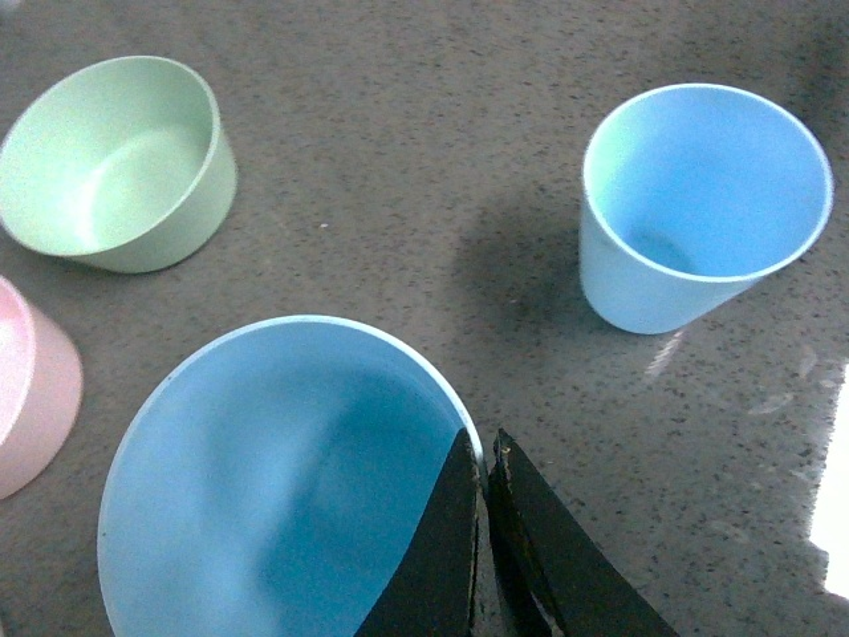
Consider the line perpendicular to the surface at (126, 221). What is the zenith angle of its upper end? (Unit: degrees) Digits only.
3
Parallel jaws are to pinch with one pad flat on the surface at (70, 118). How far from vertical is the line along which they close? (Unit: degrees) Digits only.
70
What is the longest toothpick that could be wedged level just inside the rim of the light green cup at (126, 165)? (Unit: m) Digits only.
0.118
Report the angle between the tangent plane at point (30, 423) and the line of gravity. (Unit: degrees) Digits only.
4
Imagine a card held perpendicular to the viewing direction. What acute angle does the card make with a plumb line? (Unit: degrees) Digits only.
68
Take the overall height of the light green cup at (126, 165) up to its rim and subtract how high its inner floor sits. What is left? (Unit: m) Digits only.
0.041
